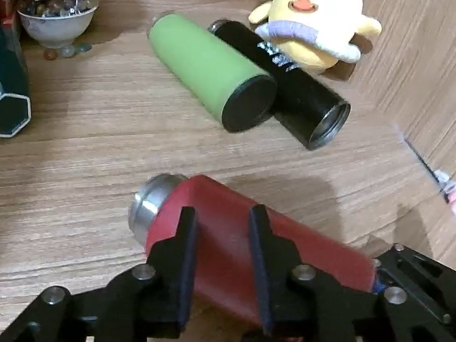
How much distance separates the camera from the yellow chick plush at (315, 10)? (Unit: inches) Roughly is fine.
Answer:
16in
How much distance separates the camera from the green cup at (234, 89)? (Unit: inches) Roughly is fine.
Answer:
10in
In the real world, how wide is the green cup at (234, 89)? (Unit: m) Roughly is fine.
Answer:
0.06m
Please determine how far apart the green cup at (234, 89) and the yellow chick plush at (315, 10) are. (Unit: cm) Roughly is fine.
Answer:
24cm
